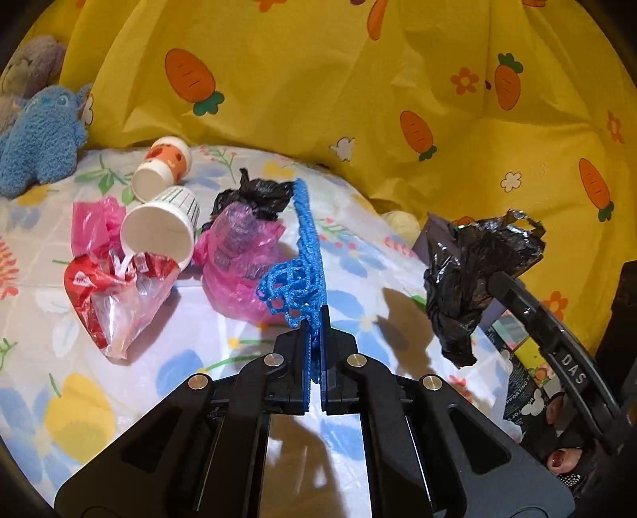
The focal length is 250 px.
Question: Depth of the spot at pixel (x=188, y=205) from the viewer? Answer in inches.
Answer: 7.7 inches

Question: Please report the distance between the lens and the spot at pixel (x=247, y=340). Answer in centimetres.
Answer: 17.4 centimetres

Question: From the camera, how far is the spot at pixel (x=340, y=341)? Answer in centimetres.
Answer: 9.0 centimetres

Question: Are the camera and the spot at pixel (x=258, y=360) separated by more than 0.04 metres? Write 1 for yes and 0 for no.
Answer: 1

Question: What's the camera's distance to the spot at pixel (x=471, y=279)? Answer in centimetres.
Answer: 14.8 centimetres

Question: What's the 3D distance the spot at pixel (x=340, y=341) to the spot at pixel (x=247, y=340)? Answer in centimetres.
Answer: 11.0 centimetres

